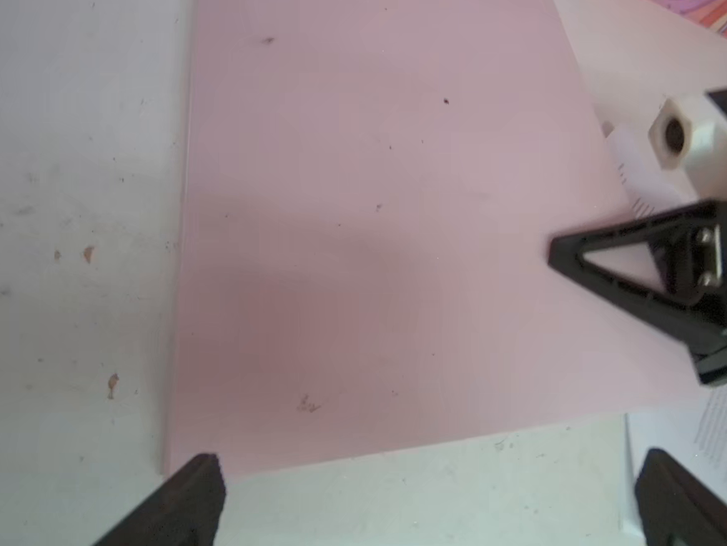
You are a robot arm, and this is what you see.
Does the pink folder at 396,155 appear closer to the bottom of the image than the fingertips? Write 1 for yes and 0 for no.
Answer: 0
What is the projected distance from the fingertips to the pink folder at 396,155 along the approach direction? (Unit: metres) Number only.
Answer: 0.171
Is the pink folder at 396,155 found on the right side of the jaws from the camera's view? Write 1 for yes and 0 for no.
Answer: 0
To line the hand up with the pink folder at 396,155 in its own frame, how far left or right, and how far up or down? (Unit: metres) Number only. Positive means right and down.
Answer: (-0.012, -0.022)
